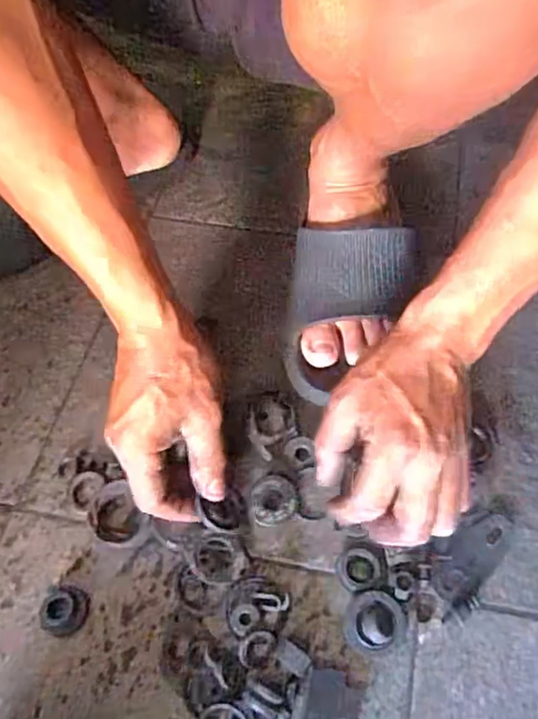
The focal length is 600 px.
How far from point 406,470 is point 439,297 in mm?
109

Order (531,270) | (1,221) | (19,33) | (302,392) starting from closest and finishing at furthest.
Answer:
(19,33), (531,270), (302,392), (1,221)

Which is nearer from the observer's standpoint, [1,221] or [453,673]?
[453,673]

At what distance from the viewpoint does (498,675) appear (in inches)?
14.55

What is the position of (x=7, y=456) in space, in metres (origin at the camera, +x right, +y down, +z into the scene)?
(-0.200, 0.074, 0.473)

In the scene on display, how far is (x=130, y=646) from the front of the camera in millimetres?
399

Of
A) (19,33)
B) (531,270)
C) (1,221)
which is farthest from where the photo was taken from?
(1,221)

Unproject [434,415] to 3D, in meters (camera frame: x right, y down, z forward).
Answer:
(0.099, 0.033, 0.352)

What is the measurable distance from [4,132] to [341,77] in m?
0.185

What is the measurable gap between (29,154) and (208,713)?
0.340m

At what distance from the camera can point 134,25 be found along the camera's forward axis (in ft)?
1.456

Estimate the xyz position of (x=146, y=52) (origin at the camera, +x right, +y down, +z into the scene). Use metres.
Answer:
(-0.095, -0.238, 0.461)

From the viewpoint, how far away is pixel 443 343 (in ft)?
1.206

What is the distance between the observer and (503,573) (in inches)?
15.70

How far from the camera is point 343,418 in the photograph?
0.374 meters

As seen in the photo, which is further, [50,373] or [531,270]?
[50,373]

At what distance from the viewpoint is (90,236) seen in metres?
0.357

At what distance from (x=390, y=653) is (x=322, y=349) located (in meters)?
0.217

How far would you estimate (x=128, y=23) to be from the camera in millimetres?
443

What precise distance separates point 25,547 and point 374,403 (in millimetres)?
271

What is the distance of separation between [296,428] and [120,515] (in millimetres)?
142

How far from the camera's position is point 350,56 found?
0.951 feet

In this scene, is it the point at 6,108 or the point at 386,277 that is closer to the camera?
the point at 6,108
